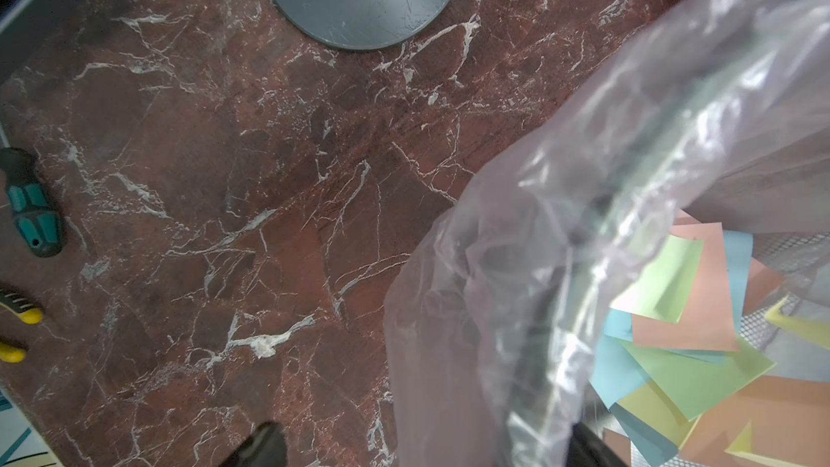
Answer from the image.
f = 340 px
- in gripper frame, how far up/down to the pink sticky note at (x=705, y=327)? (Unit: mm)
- Down by 47 mm
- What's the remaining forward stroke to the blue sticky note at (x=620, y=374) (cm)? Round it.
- 11 cm
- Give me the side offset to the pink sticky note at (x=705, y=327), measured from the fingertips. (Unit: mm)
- Right by 169 mm
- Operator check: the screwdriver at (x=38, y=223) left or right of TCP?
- Left
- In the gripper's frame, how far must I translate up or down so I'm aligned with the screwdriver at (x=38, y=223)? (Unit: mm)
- Down by 41 mm
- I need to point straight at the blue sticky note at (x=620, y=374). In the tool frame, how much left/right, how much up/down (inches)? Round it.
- Right by 5 in, then down by 4 in
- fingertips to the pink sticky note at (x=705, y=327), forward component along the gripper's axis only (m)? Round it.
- 0.10 m
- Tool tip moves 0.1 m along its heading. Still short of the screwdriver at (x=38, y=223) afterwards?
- Yes
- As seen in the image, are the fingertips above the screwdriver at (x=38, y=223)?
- No
